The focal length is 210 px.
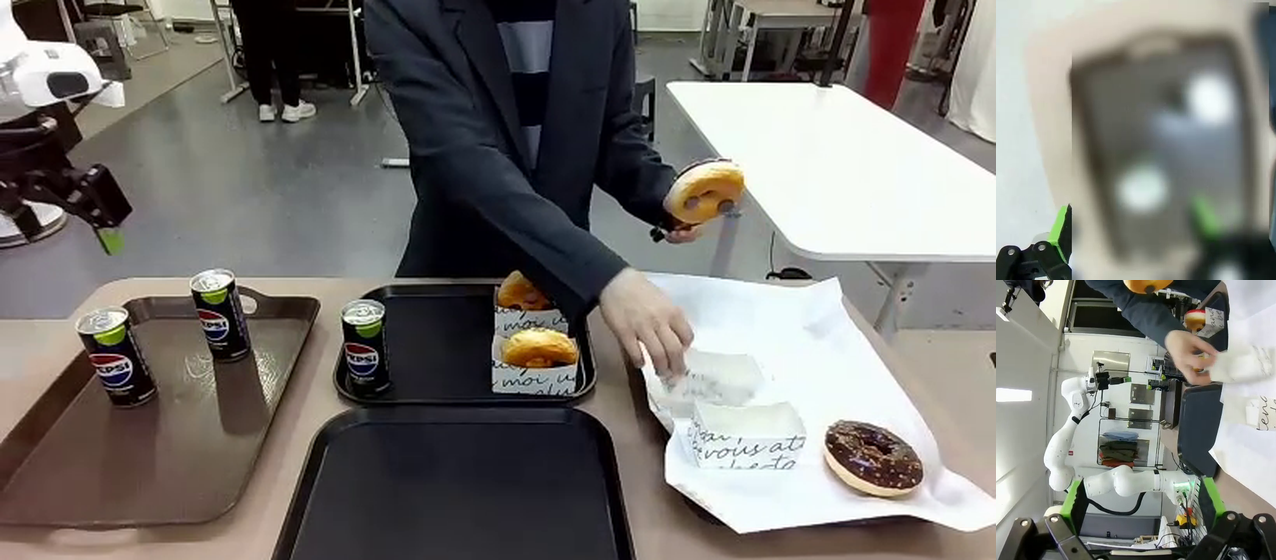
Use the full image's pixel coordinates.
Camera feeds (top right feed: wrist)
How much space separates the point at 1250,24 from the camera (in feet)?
0.999

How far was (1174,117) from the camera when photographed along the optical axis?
1.099ft

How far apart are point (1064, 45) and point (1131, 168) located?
23.9 cm

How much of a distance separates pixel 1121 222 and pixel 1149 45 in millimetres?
312

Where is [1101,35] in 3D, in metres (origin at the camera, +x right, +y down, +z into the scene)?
(-0.055, -0.172, 0.316)

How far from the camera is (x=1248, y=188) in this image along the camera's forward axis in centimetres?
35.4

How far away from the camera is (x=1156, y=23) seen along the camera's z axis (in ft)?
1.020

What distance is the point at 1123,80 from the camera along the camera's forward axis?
1.075ft

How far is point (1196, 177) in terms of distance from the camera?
350mm

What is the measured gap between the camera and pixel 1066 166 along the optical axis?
13.88 inches

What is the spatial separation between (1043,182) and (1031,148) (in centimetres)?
6.8

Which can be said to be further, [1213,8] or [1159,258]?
[1159,258]

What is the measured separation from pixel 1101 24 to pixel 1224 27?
0.210 m

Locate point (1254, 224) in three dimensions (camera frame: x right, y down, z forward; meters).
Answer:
(0.249, 0.173, 0.368)

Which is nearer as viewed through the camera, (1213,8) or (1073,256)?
(1213,8)

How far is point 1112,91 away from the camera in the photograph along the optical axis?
33.1cm
